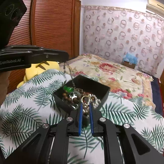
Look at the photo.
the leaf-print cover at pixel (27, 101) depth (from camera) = 25.6 cm
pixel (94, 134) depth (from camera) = 6.4 cm
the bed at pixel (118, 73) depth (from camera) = 99.0 cm
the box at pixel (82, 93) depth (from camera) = 25.8 cm
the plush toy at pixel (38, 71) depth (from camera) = 61.2 cm
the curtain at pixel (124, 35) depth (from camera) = 142.3 cm
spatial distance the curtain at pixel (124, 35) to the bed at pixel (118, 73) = 121.5 cm
